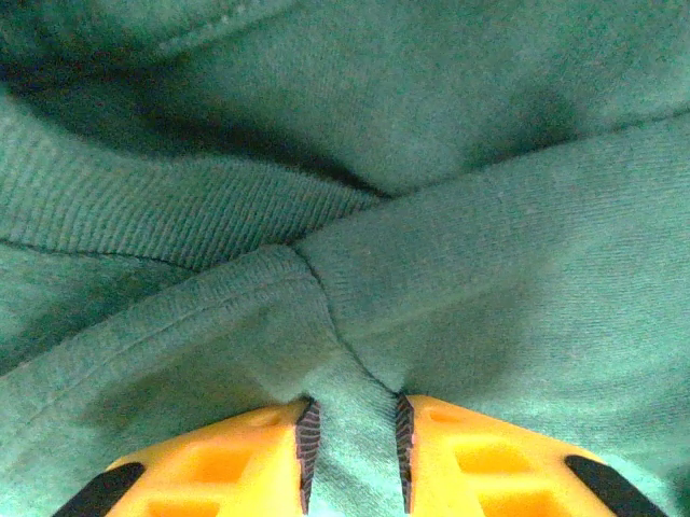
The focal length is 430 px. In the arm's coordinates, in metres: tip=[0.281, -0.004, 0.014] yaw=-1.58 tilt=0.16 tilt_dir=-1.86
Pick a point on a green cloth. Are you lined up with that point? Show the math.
Green cloth: pixel (485, 269)
Going straight down, the gripper lands at: (352, 415)
Offset right in the picture ≈ 0.021 m
Offset up in the picture ≈ 0.040 m
Picture right, in the arm's axes = (cos(yaw), sin(yaw)) = (cos(-1.58), sin(-1.58)) = (-0.009, -1.000)
Picture up, in the arm's axes = (-sin(yaw), cos(yaw)) = (1.000, -0.009)
Move = offset right × picture right + offset up × picture up = 0.021 × (-0.009, -1.000) + 0.040 × (1.000, -0.009) = (0.040, -0.021) m
Goal = tip + move = (0.281, -0.004) + (0.040, -0.021) = (0.321, -0.025) m
Distance to move = √(0.040² + (-0.021)²) = 0.045 m
Lined up (within 0.02 m)? 0.045 ≥ 0.02, so no
